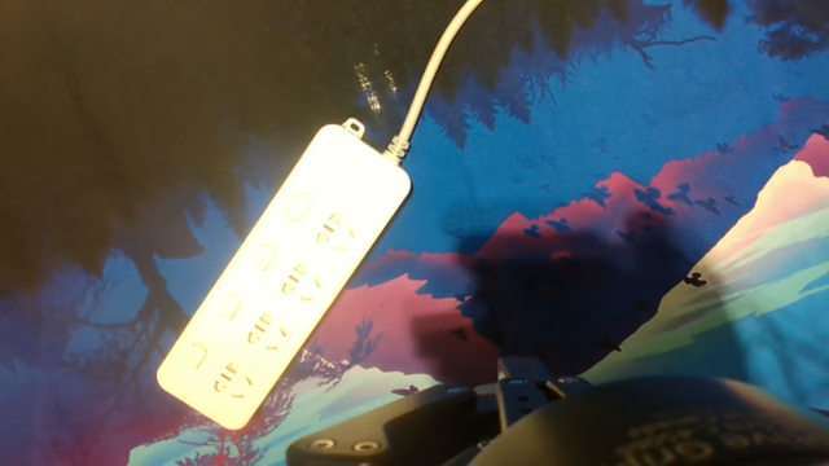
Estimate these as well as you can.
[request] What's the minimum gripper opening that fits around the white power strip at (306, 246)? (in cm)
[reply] 7.5 cm
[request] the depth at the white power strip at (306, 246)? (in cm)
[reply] 40.6 cm
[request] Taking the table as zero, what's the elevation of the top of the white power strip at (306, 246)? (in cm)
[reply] 1.8 cm
